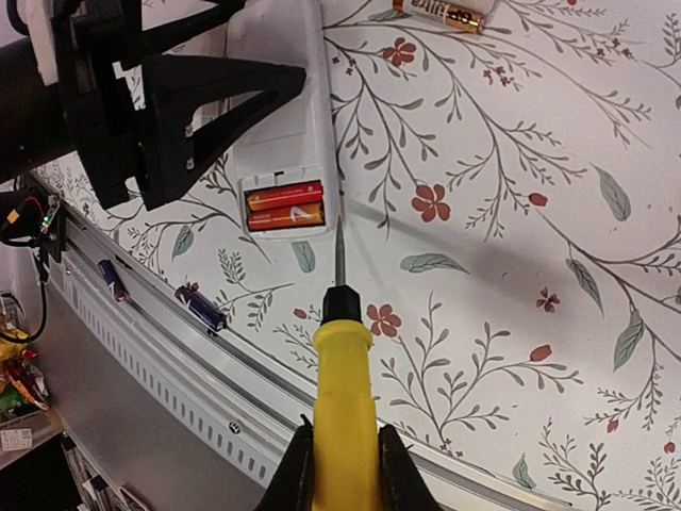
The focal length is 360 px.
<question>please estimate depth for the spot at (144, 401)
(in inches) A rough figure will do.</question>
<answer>About 12 inches</answer>
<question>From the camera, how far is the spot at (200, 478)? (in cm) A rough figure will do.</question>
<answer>About 29 centimeters</answer>
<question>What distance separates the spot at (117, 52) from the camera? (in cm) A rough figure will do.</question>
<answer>About 11 centimeters</answer>
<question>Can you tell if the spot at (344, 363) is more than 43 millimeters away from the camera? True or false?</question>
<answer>True</answer>
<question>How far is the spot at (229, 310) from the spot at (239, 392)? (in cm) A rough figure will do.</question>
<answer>About 6 centimeters</answer>
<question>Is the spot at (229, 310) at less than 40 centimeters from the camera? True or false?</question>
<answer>True</answer>
